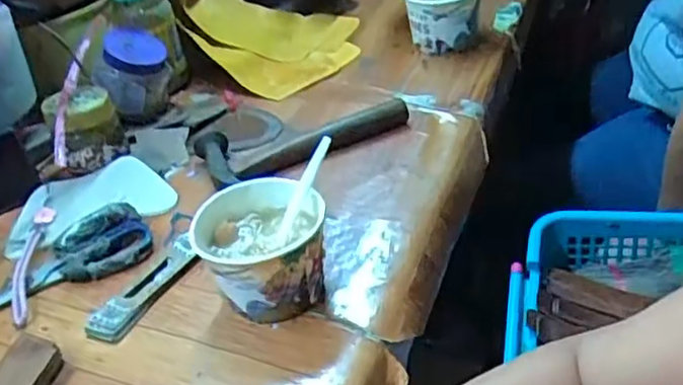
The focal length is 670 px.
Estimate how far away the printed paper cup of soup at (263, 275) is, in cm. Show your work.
Edge pixels: (259, 177), (258, 322)
Actual size ≈ 11.3 cm
Size in pixels = √((259 - 258)² + (322 - 177)²) = 145 px
Depth = focal length × actual size / size in pixels = 670 × 11.3 / 145 = 52.2 cm
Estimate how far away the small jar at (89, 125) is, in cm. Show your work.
Edge pixels: (57, 92), (94, 171)
Actual size ≈ 9.1 cm
Size in pixels = √((94 - 57)² + (171 - 92)²) = 87 px
Depth = focal length × actual size / size in pixels = 670 × 9.1 / 87 = 70.1 cm
